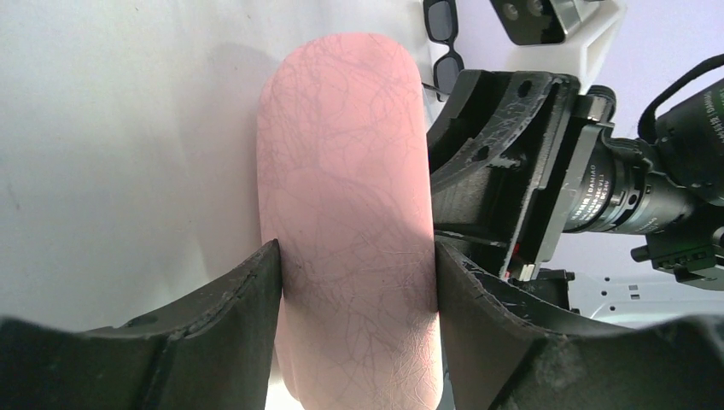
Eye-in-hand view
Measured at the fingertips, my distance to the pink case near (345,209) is 0.028 m.
